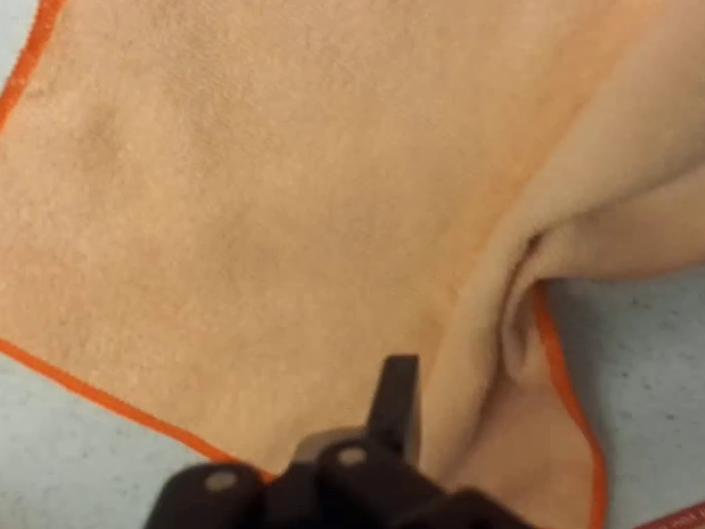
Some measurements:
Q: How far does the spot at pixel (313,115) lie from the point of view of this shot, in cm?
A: The camera is 23.7 cm from the spot at pixel (313,115).
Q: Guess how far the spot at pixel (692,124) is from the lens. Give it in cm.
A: Estimated at 23.1 cm.
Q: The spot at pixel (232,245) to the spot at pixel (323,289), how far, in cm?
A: approx 3.3 cm
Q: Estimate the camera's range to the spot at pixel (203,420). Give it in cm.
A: It's roughly 28.0 cm from the lens.
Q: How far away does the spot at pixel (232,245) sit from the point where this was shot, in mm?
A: The spot at pixel (232,245) sits about 254 mm away.
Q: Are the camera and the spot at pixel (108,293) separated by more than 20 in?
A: no
